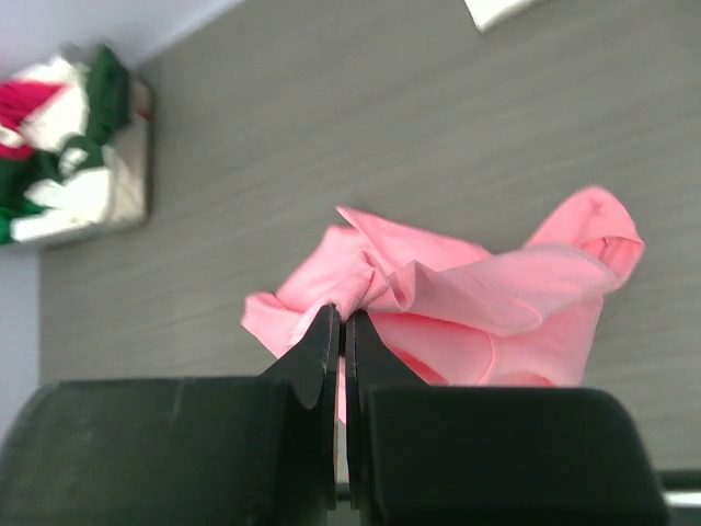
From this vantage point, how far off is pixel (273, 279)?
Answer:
56.5 cm.
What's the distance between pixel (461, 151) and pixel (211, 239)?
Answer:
36.8 cm.
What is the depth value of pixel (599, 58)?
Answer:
42.4 cm.
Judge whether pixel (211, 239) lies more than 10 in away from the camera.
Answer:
Yes.
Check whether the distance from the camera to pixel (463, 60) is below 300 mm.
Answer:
No.
